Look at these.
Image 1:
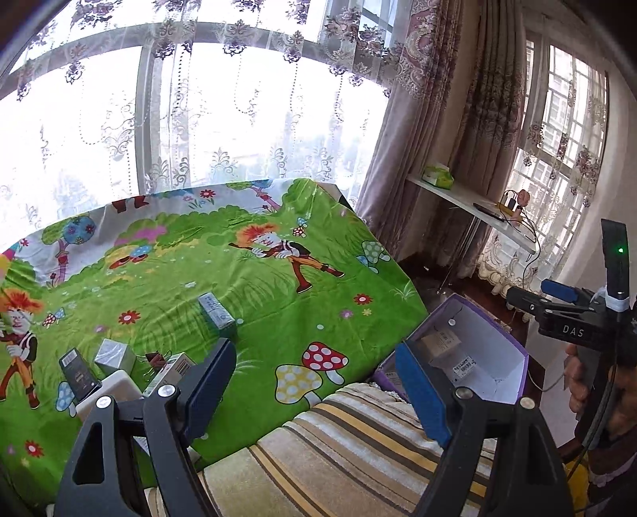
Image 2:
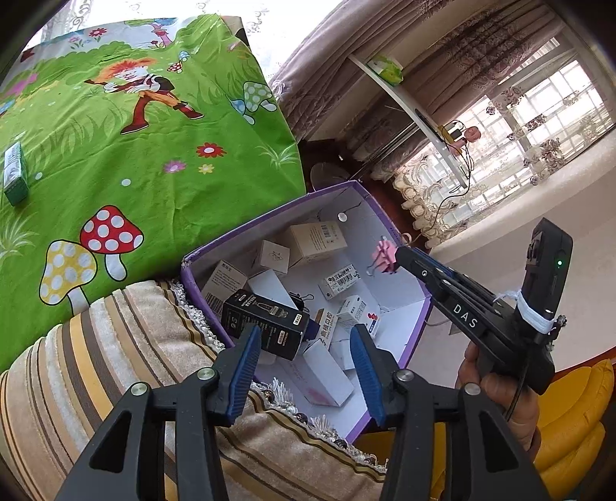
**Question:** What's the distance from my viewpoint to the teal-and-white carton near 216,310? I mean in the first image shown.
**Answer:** Approximately 319mm

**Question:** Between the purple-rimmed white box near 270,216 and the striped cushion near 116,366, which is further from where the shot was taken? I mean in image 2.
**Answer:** The purple-rimmed white box

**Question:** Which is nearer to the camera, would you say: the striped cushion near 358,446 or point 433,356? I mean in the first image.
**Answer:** The striped cushion near 358,446

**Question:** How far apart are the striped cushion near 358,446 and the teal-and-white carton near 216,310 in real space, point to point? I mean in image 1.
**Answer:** Approximately 248mm

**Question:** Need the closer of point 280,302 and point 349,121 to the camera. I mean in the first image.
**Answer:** Point 280,302

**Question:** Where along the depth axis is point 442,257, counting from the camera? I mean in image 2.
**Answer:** Approximately 1359mm

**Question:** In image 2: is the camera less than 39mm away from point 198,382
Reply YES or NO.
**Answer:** NO

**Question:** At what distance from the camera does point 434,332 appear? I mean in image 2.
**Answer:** Approximately 1156mm

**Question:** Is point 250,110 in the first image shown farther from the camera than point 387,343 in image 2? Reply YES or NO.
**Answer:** YES

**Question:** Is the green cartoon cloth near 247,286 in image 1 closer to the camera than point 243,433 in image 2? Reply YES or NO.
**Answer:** NO

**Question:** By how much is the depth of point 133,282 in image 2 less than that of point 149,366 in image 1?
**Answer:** 100mm

